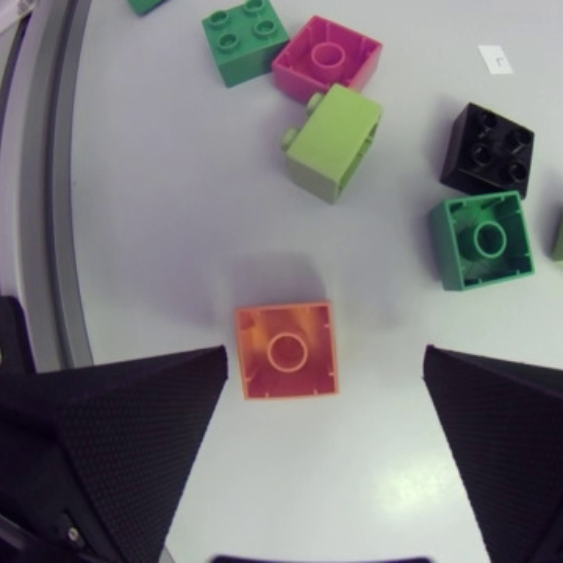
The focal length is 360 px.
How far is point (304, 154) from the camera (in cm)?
10.7
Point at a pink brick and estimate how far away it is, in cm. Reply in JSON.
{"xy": [324, 57], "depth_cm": 12.4}
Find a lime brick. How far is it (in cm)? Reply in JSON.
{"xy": [332, 141], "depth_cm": 10.8}
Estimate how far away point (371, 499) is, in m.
0.130
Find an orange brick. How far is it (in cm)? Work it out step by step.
Pixel: (286, 351)
Endpoints: (239, 355), (334, 347)
Size in the image = sqrt((334 - 239)**2 + (355 - 347)**2) = 95 px
True size ~ 3.2 cm
Depth = focal length * true size / size in the image = 360 * 3.2 / 95 = 12.1 cm
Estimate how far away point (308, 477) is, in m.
0.130
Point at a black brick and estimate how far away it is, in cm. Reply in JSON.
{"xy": [488, 149], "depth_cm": 11.8}
